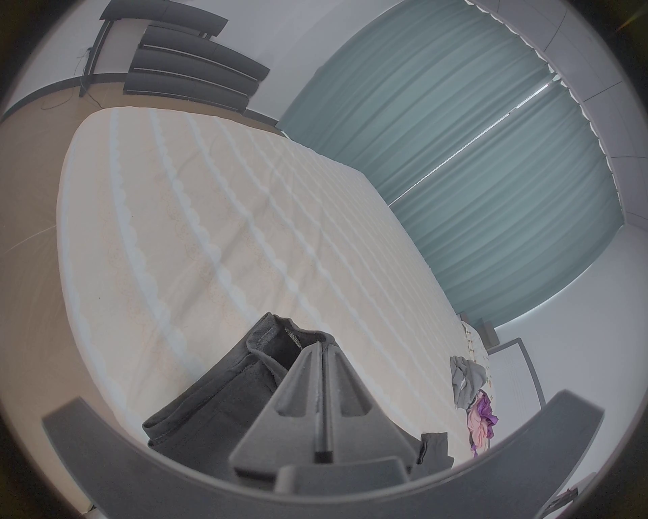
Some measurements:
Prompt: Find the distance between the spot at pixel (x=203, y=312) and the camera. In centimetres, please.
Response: Measured from the camera, the spot at pixel (x=203, y=312) is 14.8 cm away.

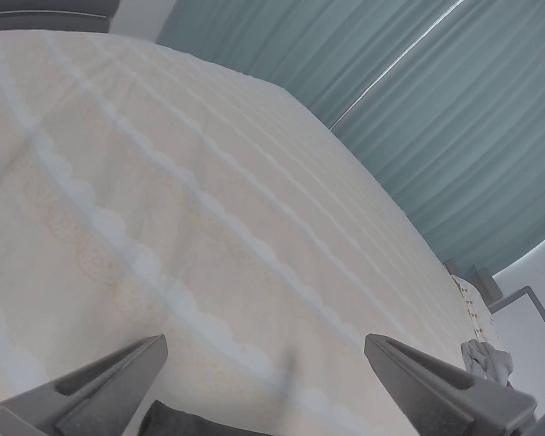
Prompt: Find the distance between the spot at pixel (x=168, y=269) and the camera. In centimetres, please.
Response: Measured from the camera, the spot at pixel (x=168, y=269) is 11.6 cm away.

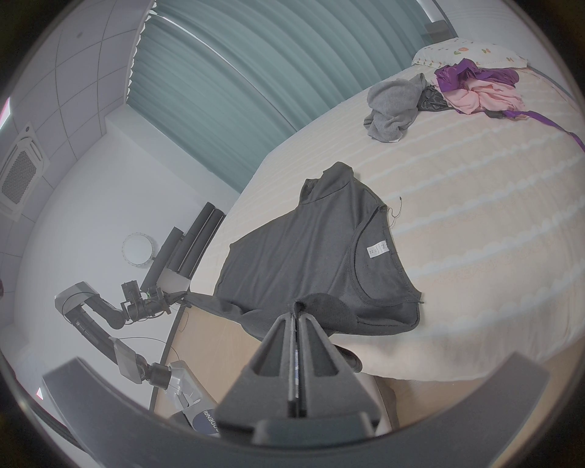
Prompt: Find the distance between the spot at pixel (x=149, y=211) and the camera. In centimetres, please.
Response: Measured from the camera, the spot at pixel (x=149, y=211) is 182.2 cm away.

